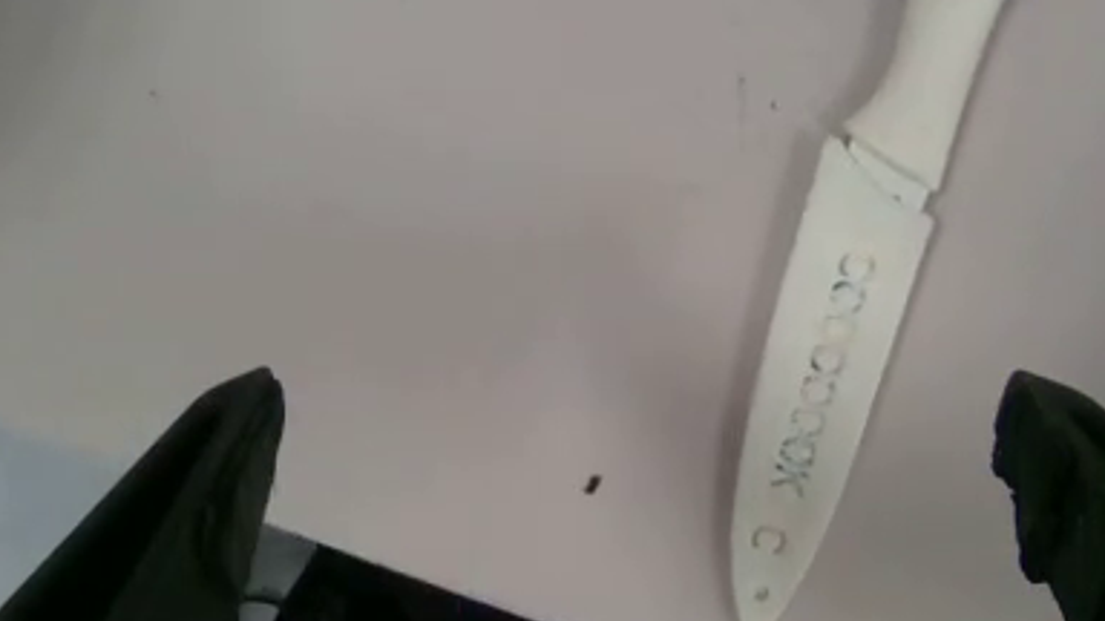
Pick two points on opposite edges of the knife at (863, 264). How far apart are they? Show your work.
Real span ≈ 2.7 cm
Endpoints: (794, 241), (914, 282)
Span in the image = √((914 − 794)² + (282 − 241)²) = 127 px
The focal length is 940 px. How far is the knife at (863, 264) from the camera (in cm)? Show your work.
Depth = focal length × real span ÷ span in the image = 940 × 2.7 ÷ 127 = 20.0 cm
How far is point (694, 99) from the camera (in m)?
0.212
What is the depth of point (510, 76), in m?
0.218
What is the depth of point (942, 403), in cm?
21.1
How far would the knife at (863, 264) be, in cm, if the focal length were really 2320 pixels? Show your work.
Depth = focal length × real span ÷ span in the image = 2320 × 2.7 ÷ 127 = 49.3 cm
